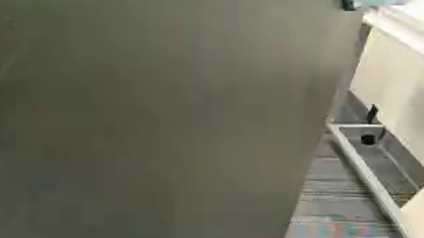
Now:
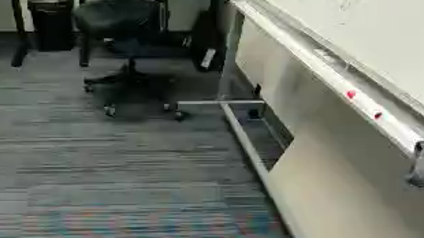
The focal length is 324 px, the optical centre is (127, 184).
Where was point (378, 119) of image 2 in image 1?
out of view
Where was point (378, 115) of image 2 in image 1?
out of view
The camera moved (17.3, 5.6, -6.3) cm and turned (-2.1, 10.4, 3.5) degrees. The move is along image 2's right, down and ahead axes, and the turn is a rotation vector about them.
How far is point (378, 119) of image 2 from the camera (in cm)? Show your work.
In image 1: out of view, so can't triangulate
Estimated depth ≈ 73.7 cm
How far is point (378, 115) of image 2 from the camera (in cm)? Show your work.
In image 1: out of view, so can't triangulate
Estimated depth ≈ 74.8 cm
